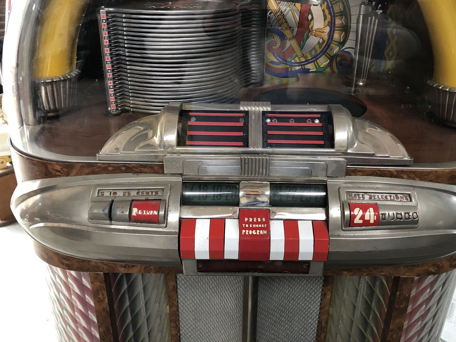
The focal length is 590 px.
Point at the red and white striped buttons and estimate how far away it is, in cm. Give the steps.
Pixel: (252, 243)
Edges: (179, 237), (328, 239)
Span in the image = √((328 - 179)² + (239 - 237)²) = 149 px
True span ≈ 24.3 cm
Depth = focal length · true span / span in the image = 590 · 24.3 / 149 = 96.2 cm
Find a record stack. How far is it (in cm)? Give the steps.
Pixel: (172, 53)
Edges: (106, 61), (239, 43)
Span in the image = √((239 - 106)² + (61 - 43)²) = 134 px
True span ≈ 25.2 cm
Depth = focal length · true span / span in the image = 590 · 25.2 / 134 = 111.0 cm
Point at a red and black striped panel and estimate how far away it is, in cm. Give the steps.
Pixel: (296, 130)
Edges: (262, 128), (332, 133)
Span in the image = √((332 - 262)² + (133 - 128)²) = 70 px
True span ≈ 12.1 cm
Depth = focal length · true span / span in the image = 590 · 12.1 / 70 = 102.0 cm
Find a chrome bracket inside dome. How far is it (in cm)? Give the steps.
Pixel: (258, 143)
Edges: (110, 140), (404, 148)
Span in the image = √((404 - 110)² + (148 - 140)²) = 294 px
True span ≈ 50.1 cm
Depth = focal length · true span / span in the image = 590 · 50.1 / 294 = 100.5 cm
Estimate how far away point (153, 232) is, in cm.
98.3
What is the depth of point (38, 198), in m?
1.011
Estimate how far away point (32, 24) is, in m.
1.028
